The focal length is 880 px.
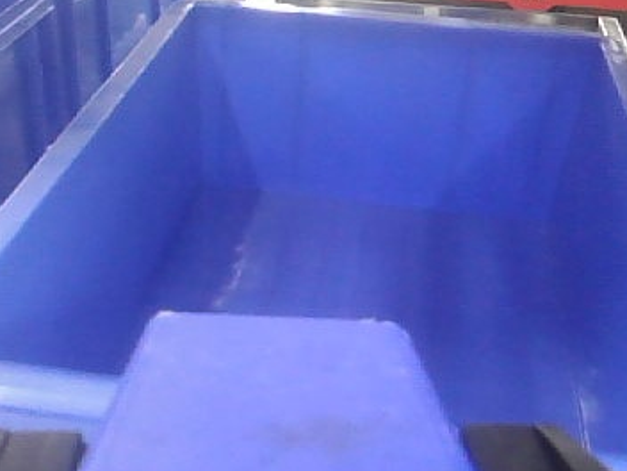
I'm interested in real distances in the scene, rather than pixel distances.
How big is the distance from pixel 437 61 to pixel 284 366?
636 millimetres

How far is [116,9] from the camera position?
2.979ft

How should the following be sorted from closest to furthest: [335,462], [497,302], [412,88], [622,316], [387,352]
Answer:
[335,462]
[387,352]
[622,316]
[497,302]
[412,88]

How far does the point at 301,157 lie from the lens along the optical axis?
75.9 cm

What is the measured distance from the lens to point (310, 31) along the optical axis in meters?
0.71

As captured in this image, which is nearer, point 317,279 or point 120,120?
point 120,120

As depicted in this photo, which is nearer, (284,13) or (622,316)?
(622,316)

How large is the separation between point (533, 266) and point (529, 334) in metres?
0.09

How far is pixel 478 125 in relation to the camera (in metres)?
0.73

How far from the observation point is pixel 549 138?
0.73 meters

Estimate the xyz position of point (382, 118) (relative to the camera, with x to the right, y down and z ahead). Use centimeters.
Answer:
(5.7, -9.7, 73.6)

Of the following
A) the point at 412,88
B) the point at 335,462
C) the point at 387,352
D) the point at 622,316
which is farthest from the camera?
the point at 412,88

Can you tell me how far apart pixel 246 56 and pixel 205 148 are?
89mm

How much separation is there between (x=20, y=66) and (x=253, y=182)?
215 mm

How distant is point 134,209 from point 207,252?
0.11m

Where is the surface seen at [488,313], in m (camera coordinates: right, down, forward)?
(0.128, 0.057, 0.651)

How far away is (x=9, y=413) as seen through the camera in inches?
13.19

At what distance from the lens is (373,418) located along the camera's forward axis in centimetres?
9.1

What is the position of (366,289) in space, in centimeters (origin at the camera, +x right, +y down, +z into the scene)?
(4.0, 4.1, 66.7)

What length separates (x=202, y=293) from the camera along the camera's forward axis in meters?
0.65

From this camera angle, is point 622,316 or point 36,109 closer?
point 622,316

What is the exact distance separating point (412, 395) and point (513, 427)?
18mm

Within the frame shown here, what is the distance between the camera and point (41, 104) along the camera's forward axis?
2.447ft
